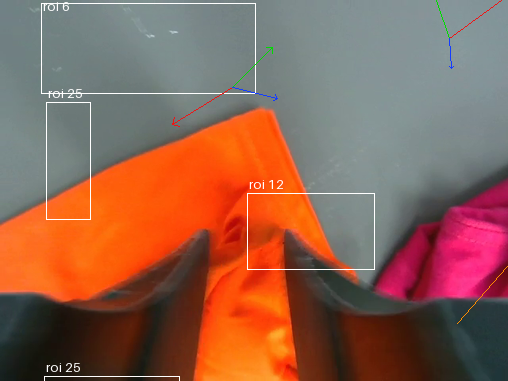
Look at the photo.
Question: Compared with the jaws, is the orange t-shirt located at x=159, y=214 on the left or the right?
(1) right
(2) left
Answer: (2) left

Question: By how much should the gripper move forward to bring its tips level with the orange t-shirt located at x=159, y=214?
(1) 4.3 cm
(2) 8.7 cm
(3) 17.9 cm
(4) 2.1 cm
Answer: (4) 2.1 cm

